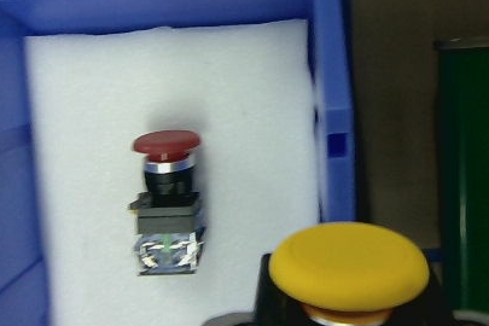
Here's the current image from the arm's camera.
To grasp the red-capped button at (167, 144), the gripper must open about 18 millimeters.
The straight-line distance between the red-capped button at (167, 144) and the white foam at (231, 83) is 55 millimeters.
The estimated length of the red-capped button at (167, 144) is 34 millimeters.
